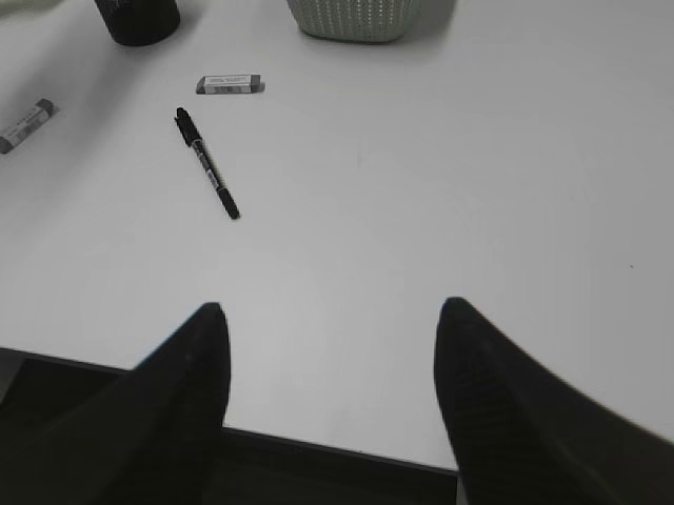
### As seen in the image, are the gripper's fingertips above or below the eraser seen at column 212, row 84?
below

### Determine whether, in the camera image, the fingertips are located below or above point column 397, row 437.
above

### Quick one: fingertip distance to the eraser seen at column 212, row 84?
425 millimeters

